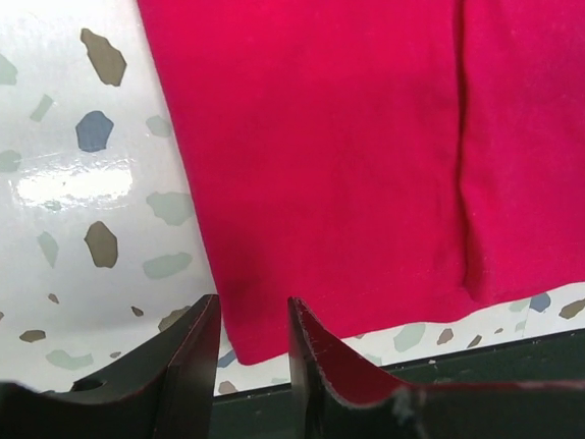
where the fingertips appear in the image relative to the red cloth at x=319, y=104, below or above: Below.
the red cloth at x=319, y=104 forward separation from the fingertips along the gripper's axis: 6 cm.
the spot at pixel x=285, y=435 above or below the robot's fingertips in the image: Below.
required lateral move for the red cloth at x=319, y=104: Right.
